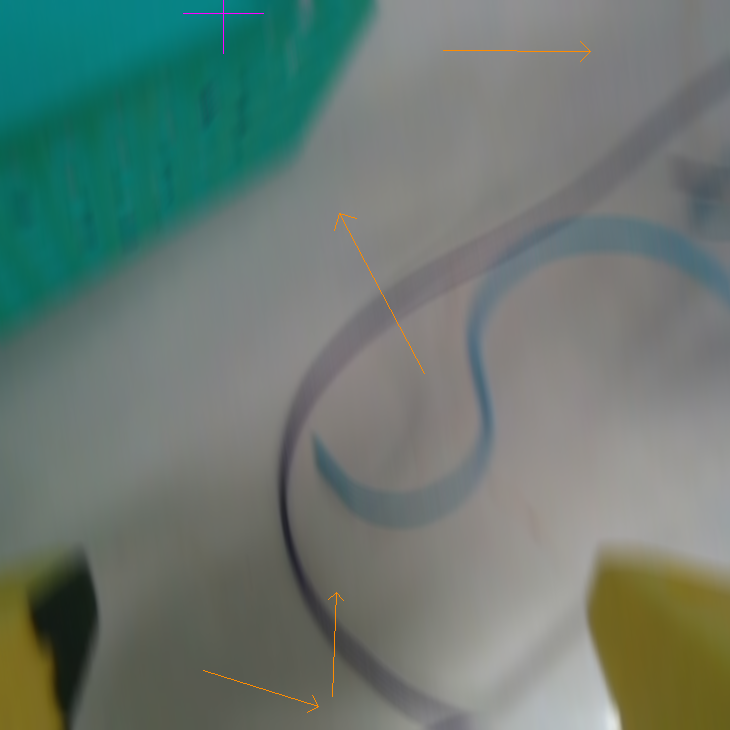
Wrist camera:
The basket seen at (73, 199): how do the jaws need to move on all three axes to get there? 2.1 inches left; 2.0 inches up; 1.9 inches forward
